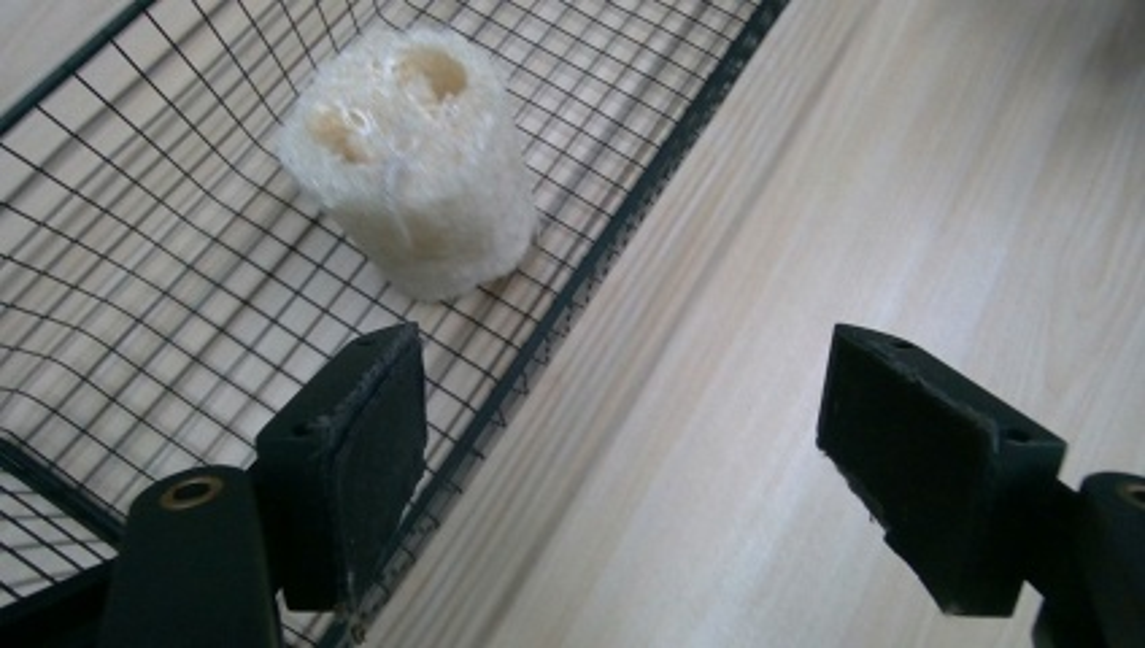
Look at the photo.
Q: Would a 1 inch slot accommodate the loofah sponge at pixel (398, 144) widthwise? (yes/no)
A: No
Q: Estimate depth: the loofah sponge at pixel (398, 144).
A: Looks like 5.8 inches.
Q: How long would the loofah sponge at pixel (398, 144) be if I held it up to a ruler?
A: around 3.1 inches
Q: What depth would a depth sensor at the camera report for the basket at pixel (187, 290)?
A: The depth is 8.5 inches.
